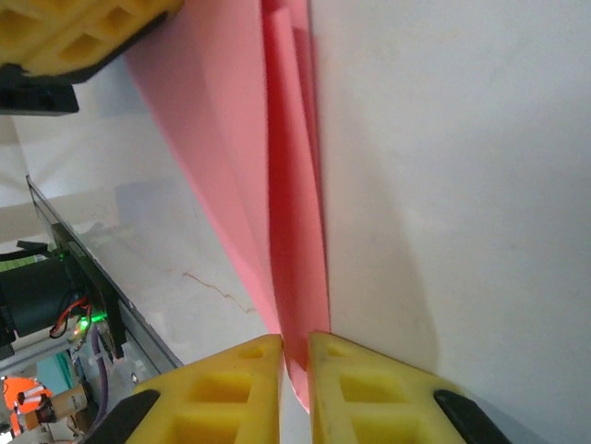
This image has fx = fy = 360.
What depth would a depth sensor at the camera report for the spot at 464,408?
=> roughly 59 mm
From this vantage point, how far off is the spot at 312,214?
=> roughly 79 mm
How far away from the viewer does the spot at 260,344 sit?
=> roughly 83 mm
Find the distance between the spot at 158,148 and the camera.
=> roughly 141 mm
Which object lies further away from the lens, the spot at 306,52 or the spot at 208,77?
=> the spot at 208,77
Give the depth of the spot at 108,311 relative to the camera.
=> roughly 292 mm
